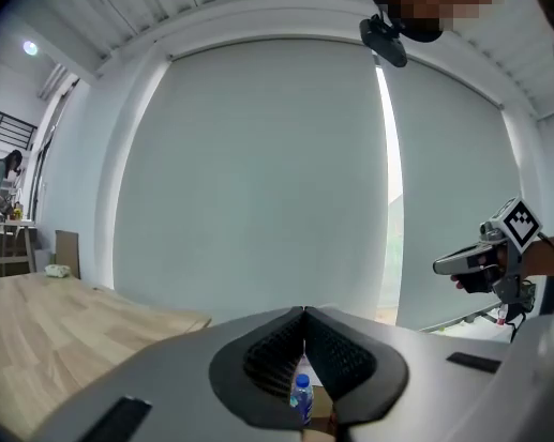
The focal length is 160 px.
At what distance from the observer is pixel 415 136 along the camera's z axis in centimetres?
70.9

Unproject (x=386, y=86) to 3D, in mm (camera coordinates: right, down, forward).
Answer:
(690, -923, 749)

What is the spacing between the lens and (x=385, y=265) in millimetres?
739

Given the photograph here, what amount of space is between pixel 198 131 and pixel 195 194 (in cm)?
39.2

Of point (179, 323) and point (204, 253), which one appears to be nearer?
point (179, 323)

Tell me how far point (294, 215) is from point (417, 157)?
2.652 feet

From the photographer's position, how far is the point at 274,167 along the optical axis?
32.10 inches

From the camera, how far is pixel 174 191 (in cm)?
87.5

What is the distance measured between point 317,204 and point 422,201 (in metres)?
0.61

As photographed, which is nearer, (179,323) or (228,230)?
(179,323)

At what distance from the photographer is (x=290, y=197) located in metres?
0.80

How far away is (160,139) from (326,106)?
1062 millimetres

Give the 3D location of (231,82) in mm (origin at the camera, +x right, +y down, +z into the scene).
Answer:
(-320, -900, 879)

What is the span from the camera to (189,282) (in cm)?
83.8

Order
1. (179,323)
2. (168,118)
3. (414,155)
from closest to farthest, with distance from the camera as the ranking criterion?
1. (179,323)
2. (414,155)
3. (168,118)

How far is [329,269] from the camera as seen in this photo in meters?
0.77

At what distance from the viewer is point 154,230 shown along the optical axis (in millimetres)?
879

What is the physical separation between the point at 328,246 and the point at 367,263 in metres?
0.23

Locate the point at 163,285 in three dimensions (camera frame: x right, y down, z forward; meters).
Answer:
(-0.696, 0.377, 0.858)

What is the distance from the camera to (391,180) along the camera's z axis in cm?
74.3

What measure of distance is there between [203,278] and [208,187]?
1.607 ft

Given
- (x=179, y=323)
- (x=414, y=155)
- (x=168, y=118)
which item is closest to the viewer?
(x=179, y=323)

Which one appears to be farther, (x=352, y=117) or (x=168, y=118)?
(x=168, y=118)
